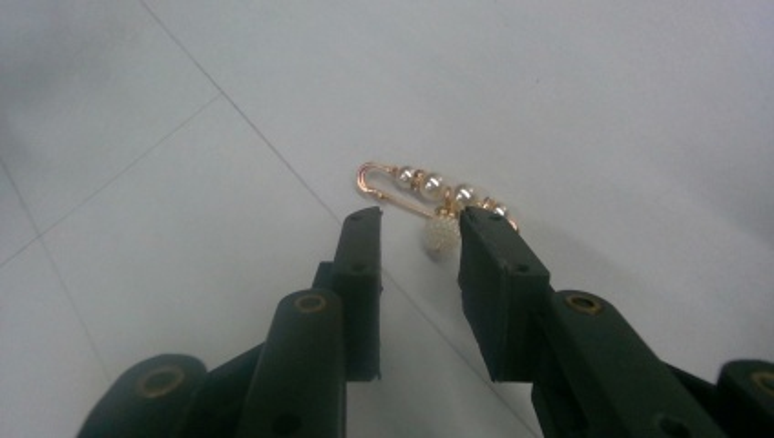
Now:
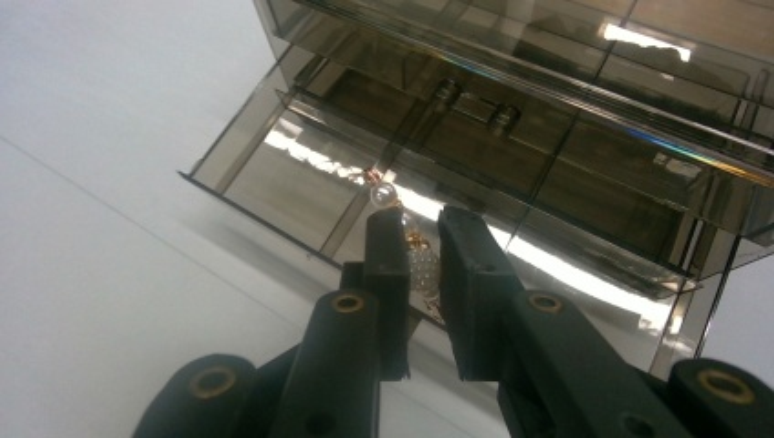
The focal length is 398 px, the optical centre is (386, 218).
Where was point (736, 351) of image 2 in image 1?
out of view
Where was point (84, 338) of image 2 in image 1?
out of view
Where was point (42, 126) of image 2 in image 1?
[316, 116]
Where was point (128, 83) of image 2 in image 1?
[474, 61]
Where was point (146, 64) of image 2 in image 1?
[509, 30]
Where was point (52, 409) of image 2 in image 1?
out of view
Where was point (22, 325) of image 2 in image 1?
out of view
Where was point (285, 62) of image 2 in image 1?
out of view
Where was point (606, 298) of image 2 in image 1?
out of view
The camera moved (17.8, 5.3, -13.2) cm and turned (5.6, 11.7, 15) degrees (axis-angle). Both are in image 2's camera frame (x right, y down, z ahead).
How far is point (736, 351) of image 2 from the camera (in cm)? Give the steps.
In image 1: out of view, so can't triangulate
Depth ≈ 19.2 cm
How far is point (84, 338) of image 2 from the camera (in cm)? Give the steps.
In image 1: out of view, so can't triangulate
Depth ≈ 21.6 cm
